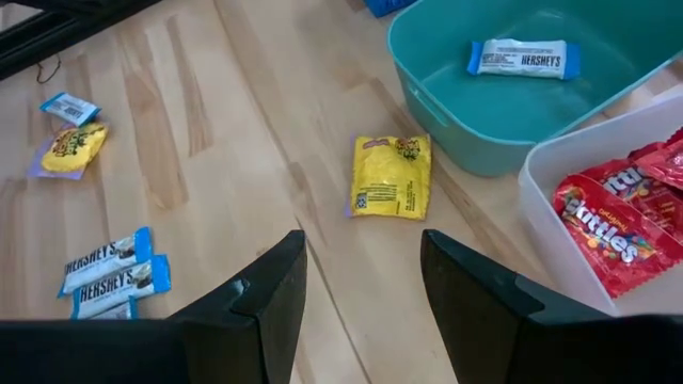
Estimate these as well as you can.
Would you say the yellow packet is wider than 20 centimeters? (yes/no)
No

